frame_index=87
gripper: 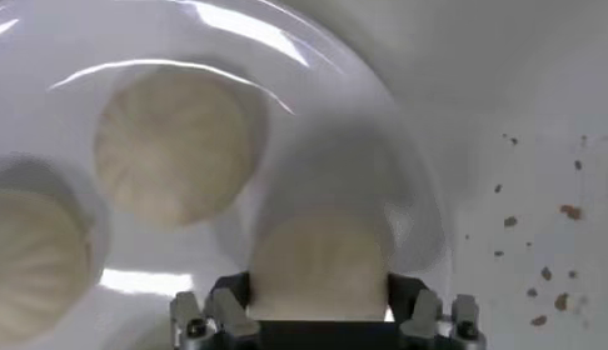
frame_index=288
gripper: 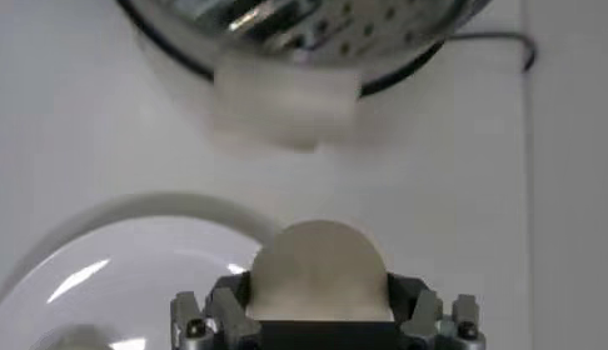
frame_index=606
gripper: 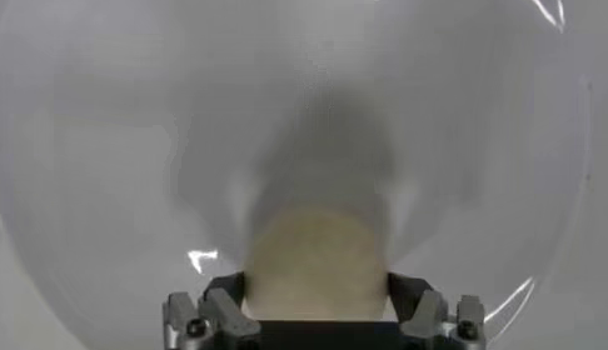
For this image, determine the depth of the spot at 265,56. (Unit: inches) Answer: 9.2 inches
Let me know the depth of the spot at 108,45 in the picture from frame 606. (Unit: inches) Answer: 8.8 inches
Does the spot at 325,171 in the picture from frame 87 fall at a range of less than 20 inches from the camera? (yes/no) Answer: yes
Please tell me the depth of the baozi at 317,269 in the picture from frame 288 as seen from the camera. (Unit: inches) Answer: 8.7 inches
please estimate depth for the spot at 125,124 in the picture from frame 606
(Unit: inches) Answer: 9.1 inches
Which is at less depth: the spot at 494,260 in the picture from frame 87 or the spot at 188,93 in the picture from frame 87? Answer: the spot at 188,93 in the picture from frame 87
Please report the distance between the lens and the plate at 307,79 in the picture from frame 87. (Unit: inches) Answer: 8.7 inches
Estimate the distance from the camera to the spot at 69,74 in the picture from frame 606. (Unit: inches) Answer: 8.7 inches
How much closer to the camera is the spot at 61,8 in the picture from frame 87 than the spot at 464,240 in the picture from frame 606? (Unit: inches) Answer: 1.4 inches
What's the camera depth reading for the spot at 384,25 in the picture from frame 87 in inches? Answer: 9.7 inches
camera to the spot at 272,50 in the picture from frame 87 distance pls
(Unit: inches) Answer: 8.6 inches
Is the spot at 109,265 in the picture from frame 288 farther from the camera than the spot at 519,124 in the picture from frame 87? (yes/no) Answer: yes
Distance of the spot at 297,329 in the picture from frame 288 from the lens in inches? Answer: 6.2 inches
